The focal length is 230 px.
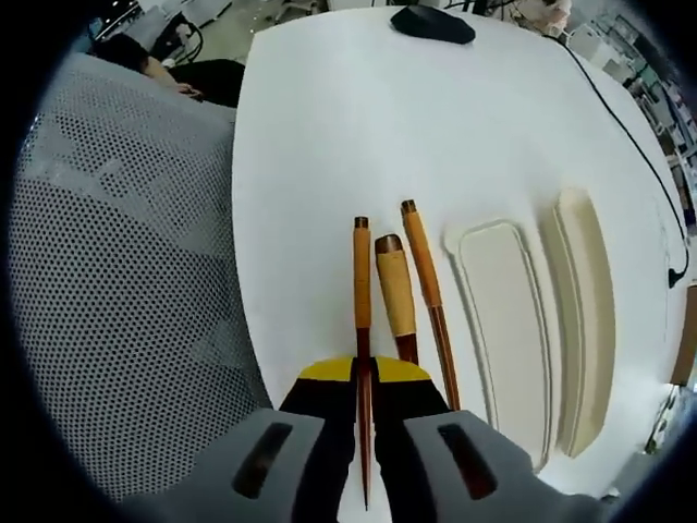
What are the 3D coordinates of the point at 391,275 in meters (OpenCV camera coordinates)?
(0.017, 0.011, 0.121)

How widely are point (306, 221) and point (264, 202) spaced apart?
0.112ft

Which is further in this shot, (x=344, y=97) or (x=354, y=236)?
(x=344, y=97)

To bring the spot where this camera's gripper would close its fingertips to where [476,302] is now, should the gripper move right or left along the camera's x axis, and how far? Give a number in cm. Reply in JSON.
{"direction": "right", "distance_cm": 5.6}

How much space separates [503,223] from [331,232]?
0.11m

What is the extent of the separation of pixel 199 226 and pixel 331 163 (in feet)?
0.35

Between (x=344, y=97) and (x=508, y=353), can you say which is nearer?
(x=508, y=353)

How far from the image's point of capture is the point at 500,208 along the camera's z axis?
129 millimetres

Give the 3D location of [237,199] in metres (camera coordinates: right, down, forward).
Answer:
(-0.084, -0.038, 0.140)

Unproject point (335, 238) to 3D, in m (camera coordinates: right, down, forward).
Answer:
(-0.014, -0.010, 0.132)

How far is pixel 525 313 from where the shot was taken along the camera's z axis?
116mm

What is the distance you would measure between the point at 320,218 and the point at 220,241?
0.290 feet

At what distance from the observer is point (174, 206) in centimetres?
12.0

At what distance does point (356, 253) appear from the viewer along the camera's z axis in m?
0.12

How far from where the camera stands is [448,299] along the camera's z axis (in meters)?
0.12

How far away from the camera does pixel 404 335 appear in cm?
11.7

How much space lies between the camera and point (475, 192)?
131mm

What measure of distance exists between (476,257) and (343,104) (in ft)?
0.47

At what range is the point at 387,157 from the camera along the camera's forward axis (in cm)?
13.8

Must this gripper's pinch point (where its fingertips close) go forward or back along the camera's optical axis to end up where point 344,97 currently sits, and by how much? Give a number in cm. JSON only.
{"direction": "forward", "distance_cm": 2.2}

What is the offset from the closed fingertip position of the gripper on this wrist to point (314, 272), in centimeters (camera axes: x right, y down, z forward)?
(-3.7, -4.5, 0.1)

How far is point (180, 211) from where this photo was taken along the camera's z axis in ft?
0.41

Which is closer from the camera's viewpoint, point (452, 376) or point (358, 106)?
point (452, 376)

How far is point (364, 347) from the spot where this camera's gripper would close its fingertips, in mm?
18

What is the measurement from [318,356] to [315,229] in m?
0.07
